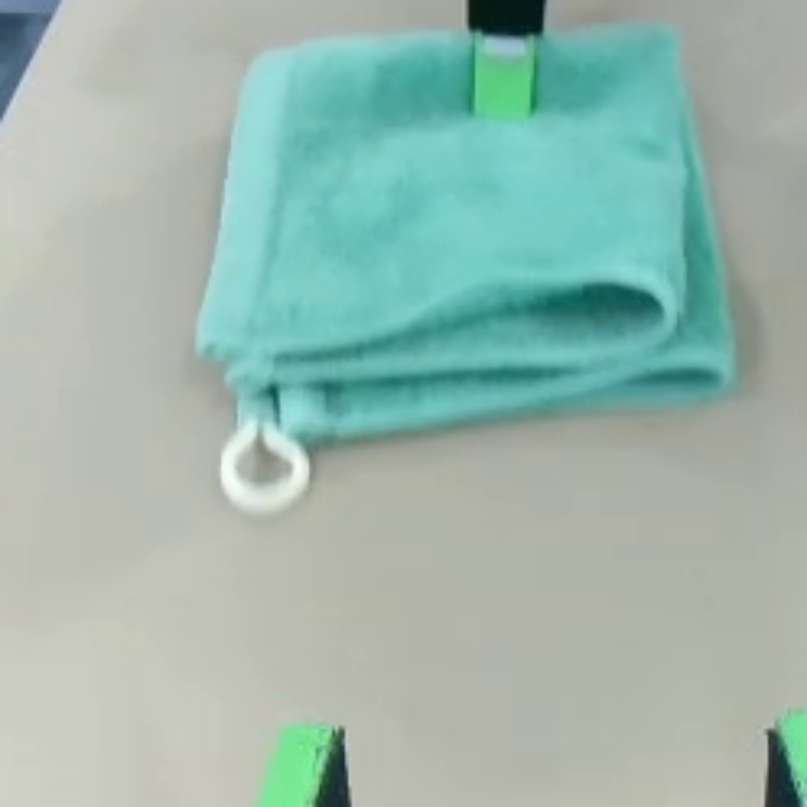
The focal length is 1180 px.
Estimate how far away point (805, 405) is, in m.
0.400
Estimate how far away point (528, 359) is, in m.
0.386
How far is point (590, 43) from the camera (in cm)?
44.8
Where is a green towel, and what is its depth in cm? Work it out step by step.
Position in the image: (424, 261)
Endpoints: (217, 251), (709, 200)
Size in the image = sqrt((709 - 217)^2 + (251 - 200)^2) = 495 px
True size: about 17.8 cm
Distance = focal length * true size / size in the image = 1180 * 17.8 / 495 = 42.4 cm
